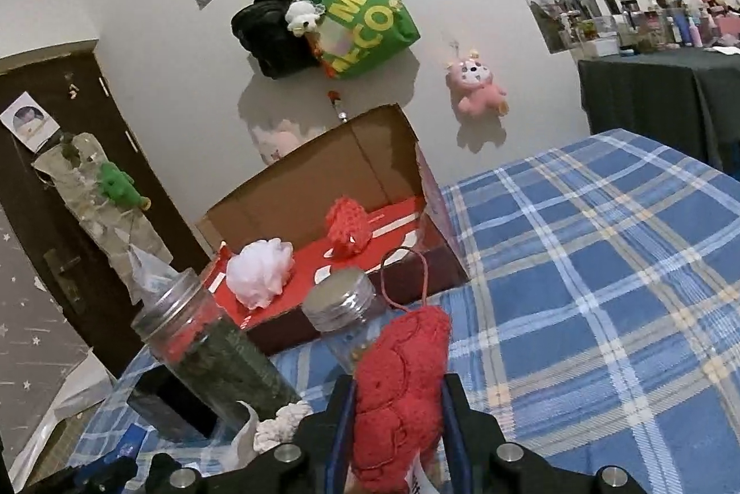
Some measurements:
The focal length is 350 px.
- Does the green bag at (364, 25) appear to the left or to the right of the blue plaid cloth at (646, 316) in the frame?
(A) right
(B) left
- B
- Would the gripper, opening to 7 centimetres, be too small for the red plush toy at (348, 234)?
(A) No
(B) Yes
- A
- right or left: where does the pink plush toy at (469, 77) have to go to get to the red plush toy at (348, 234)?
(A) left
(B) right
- A
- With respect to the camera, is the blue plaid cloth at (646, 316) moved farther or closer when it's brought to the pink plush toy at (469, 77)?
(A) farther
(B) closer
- A
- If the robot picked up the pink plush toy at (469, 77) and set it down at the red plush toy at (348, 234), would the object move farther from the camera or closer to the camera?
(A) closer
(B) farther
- A
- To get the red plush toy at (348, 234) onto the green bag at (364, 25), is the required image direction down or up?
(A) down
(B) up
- B
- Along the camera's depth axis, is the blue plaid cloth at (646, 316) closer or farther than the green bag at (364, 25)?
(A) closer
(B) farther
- A
